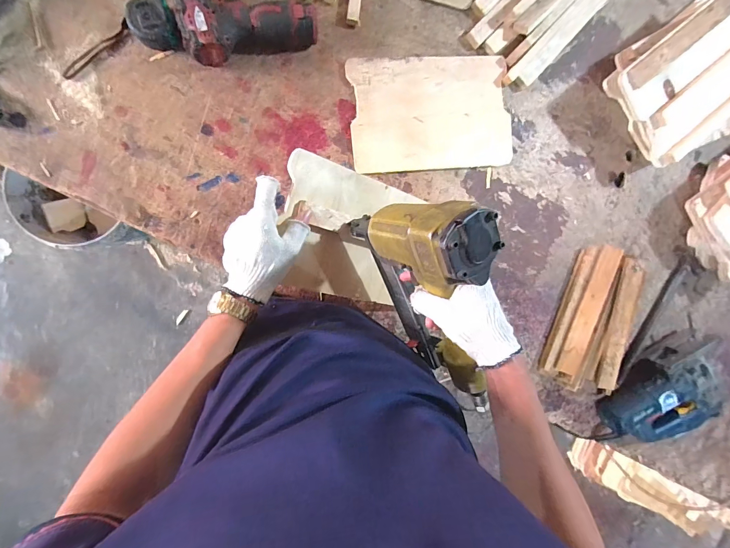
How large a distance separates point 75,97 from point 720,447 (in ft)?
4.559

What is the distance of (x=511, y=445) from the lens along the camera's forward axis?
38.0 cm

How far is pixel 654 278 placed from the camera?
2.336ft

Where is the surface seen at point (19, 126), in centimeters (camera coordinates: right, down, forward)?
(-48.6, -20.7, 49.5)

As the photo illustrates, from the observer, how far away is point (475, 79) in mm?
613

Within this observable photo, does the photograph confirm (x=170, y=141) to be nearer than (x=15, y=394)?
Yes

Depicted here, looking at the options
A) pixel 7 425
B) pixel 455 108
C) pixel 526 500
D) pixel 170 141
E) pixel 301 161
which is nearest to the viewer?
pixel 526 500

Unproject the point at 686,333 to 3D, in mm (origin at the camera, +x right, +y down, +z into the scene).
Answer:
(628, 116, 689)

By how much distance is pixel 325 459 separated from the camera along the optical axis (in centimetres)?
24.0

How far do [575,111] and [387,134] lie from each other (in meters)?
0.375

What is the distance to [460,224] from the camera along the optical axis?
0.306 metres

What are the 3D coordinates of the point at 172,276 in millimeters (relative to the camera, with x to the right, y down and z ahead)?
(-666, 10, 1216)

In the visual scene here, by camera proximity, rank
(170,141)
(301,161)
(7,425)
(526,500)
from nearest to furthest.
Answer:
(526,500) < (301,161) < (170,141) < (7,425)

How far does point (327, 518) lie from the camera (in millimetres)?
203

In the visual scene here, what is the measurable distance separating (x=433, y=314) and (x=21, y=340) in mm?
1396

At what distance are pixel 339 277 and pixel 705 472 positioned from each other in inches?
37.63

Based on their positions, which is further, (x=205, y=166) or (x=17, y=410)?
(x=17, y=410)

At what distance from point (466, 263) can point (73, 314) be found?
1.346m

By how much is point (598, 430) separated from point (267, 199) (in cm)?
76.3

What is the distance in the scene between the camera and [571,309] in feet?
2.187

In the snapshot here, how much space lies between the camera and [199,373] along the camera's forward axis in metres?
0.373

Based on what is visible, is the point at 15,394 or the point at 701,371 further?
the point at 15,394

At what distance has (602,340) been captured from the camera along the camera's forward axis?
0.662 meters
